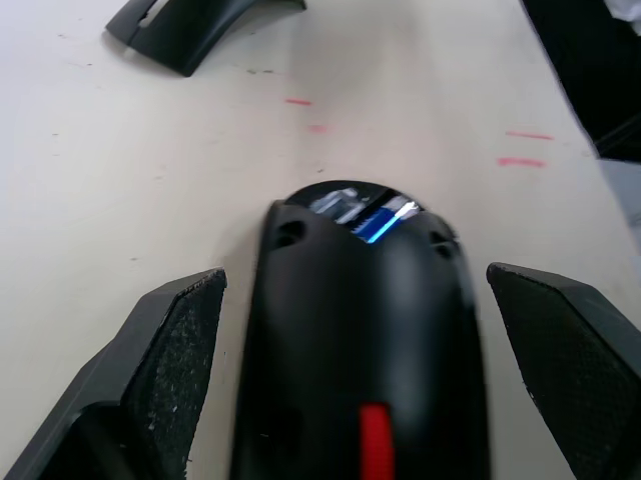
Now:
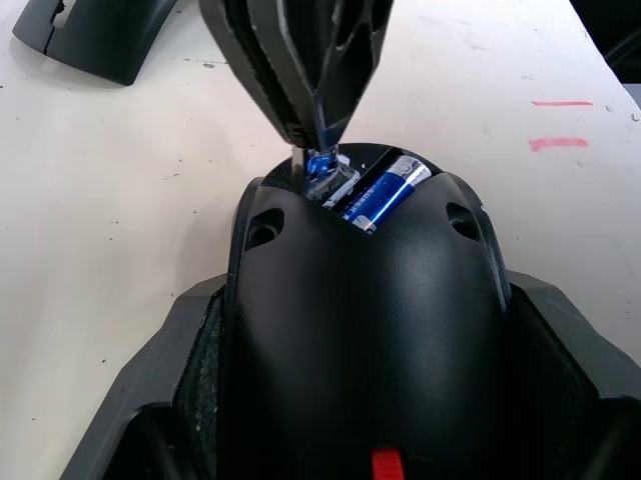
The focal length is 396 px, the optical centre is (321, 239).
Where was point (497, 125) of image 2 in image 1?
[474, 143]
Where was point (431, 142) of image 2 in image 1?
[419, 148]
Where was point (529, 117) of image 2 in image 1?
[501, 141]
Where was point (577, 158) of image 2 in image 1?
[534, 175]
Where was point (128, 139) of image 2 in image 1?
[182, 114]
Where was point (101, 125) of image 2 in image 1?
[163, 101]
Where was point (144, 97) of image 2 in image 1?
[199, 86]
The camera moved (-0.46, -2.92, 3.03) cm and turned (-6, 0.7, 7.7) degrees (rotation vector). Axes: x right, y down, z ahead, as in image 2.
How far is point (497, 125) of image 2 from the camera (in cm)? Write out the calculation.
Same point in image 1: (474, 143)
Lens distortion: small
Without the rotation = (474, 143) rotated by (6, -0.7, -7.7) degrees = (456, 78)
Shift in y = 78 - 125 = -47 px
Pixels from centre = 78 - 239 = -161 px
Depth = (focal length * move down - pixels from centre * move ahead) / shift = (396 * (-2.92) - (-161) * 3.03) / (-47) = (-1156.32 - (-487.83)) / (-47) = -668.49 / (-47) = 14.2 cm
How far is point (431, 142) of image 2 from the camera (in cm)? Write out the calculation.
Same point in image 1: (419, 148)
Lens distortion: small
Without the rotation = (419, 148) rotated by (6, -0.7, -7.7) degrees = (401, 91)
Shift in y = 91 - 142 = -51 px
Pixels from centre = 91 - 239 = -148 px
Depth = (focal length * move down - pixels from centre * move ahead) / shift = (396 * (-2.92) - (-148) * 3.03) / (-51) = (-1156.32 - (-448.44)) / (-51) = -707.88 / (-51) = 13.9 cm
